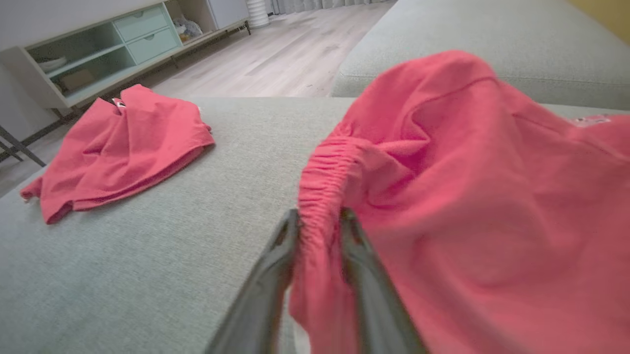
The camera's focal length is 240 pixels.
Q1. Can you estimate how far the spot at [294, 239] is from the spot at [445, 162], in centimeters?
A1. roughly 6.8 cm

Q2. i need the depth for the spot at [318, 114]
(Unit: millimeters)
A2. roughly 295 mm

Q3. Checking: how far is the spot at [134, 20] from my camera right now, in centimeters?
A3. roughly 159.5 cm

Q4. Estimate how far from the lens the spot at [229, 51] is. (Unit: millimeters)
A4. roughly 2196 mm

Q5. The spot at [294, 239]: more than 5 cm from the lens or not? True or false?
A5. true

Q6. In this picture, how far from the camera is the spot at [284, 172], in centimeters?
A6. roughly 21.3 cm

